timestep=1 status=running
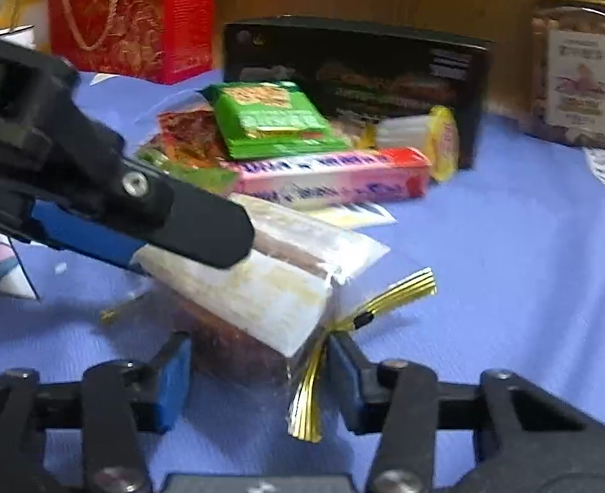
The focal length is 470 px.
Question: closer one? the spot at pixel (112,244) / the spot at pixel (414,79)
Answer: the spot at pixel (112,244)

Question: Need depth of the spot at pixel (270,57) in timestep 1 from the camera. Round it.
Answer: 0.33 m

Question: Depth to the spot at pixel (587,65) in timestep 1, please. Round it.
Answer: 0.34 m

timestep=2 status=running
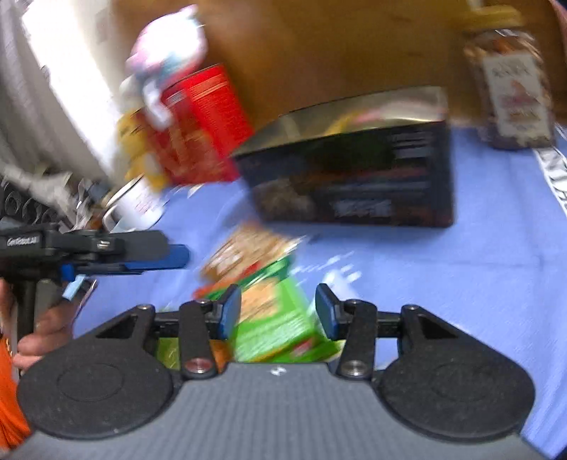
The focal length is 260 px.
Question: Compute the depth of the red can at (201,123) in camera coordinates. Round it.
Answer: 0.38 m

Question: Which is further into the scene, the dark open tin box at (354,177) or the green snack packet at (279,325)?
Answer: the dark open tin box

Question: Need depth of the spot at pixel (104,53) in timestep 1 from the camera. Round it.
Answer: 0.50 m

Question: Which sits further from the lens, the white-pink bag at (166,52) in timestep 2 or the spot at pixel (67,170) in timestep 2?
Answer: the spot at pixel (67,170) in timestep 2

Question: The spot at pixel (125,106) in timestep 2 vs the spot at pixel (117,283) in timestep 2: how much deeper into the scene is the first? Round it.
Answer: 0.30 m

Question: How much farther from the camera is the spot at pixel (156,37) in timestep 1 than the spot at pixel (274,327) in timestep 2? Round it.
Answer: 0.32 m

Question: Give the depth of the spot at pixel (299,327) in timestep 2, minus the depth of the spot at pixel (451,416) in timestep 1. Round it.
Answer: 0.06 m

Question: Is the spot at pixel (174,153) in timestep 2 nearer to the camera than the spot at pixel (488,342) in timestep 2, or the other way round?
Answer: the spot at pixel (488,342) in timestep 2

